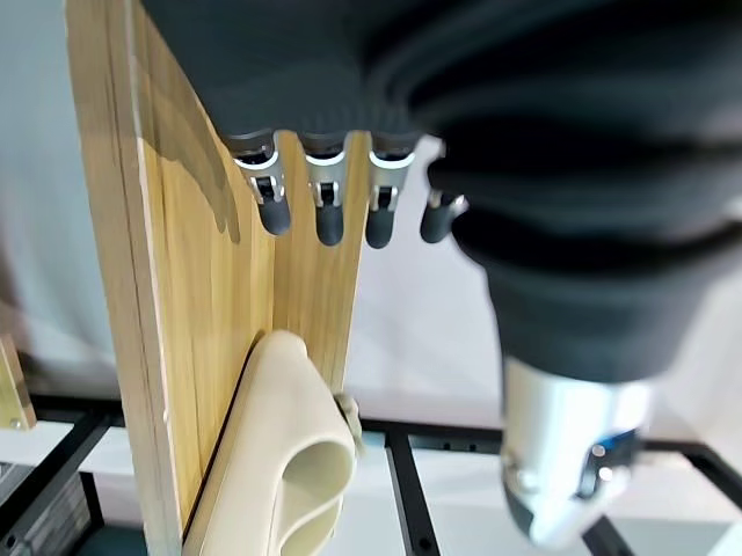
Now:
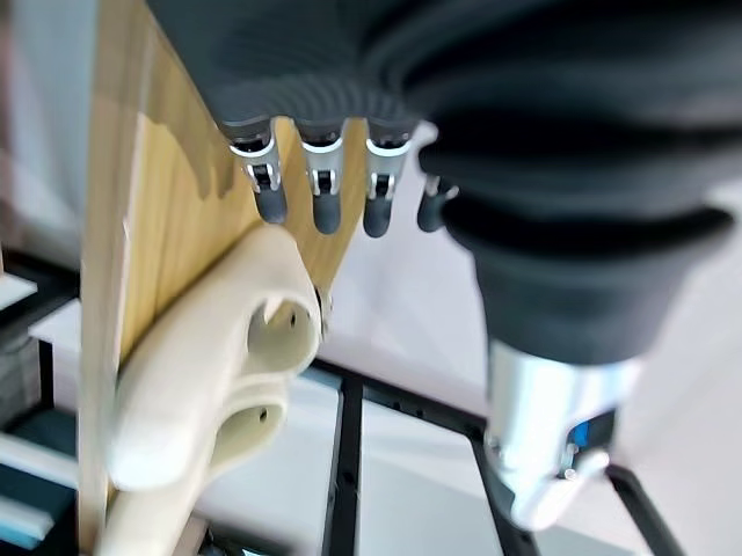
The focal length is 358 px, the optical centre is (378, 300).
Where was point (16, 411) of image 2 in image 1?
[71, 538]
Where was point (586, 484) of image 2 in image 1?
[662, 472]
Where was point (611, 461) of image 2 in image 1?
[678, 442]
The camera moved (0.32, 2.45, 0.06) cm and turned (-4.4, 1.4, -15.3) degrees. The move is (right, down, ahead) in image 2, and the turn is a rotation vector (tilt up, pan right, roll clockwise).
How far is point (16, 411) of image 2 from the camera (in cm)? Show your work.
Same point in image 1: (71, 538)
Lens distortion: small
With the camera's turn undone = (71, 538) rotated by (4.4, -1.4, 15.3) degrees = (20, 418)
Parallax in y = 418 - 411 = 7 px, too small to triangulate
Depth: about 110.8 cm
